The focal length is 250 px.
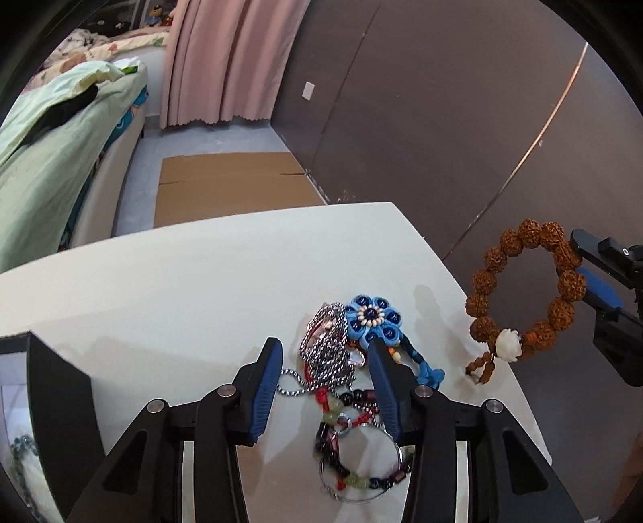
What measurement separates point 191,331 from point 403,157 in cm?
70.6

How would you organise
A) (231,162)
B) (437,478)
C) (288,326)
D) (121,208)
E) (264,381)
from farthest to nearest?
(231,162)
(121,208)
(288,326)
(264,381)
(437,478)

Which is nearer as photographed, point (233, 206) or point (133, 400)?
point (133, 400)

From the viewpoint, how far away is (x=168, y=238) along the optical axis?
15.4 cm

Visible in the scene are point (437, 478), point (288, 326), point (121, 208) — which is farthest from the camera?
point (121, 208)

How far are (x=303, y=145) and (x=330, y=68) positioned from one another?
420mm

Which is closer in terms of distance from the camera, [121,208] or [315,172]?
[121,208]

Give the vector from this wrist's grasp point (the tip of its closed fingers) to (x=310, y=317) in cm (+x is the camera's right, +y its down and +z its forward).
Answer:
(-0.8, -1.1, 2.5)

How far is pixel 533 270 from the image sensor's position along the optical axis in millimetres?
382

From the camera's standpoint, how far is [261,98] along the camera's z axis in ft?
3.785

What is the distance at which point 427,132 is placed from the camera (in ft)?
1.760

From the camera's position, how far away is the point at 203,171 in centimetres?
91.0

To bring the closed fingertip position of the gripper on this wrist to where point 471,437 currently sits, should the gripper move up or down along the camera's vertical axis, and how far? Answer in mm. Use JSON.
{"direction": "down", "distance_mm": 19}

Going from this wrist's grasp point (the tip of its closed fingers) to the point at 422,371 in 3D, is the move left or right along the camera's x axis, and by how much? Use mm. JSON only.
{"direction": "right", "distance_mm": 65}

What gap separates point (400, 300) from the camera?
0.187 m

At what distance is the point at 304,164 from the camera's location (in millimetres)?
1119

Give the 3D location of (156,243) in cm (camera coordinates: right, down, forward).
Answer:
(-12.1, -2.6, 14.8)

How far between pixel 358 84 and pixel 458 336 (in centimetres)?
91.2

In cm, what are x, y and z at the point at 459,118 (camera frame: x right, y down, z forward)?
(33.5, -39.6, 44.3)

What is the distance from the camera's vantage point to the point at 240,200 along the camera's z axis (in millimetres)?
866

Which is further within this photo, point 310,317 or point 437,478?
point 310,317

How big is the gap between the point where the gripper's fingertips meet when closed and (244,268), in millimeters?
75

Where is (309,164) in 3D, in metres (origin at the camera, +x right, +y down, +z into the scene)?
(-0.067, -0.542, 1.074)

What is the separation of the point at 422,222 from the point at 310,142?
70.8 cm

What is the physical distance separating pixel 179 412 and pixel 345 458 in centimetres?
9.1

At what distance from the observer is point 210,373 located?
0.116 metres

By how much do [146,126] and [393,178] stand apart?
4.603 feet
